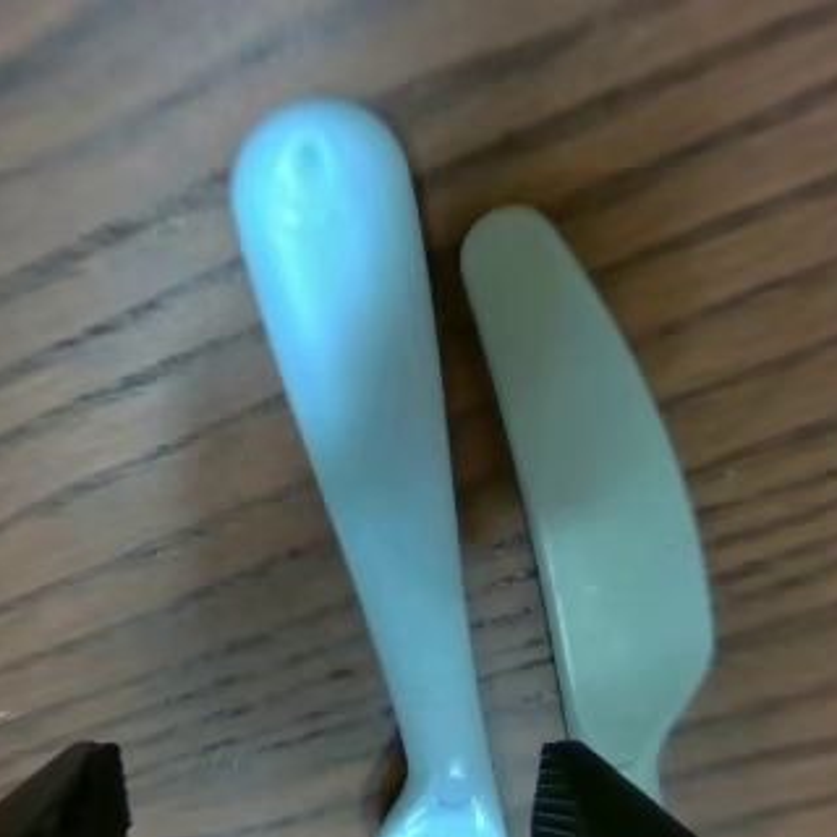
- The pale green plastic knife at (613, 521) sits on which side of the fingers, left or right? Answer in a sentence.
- With respect to the fingers, the pale green plastic knife at (613, 521) is located on the right.
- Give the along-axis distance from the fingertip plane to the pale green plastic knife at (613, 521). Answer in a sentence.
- The along-axis distance from the fingertips to the pale green plastic knife at (613, 521) works out to 1.2 inches.
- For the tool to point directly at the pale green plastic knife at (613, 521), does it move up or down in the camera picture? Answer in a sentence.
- In this camera frame, the fingers aim at the pale green plastic knife at (613, 521) once they move up.
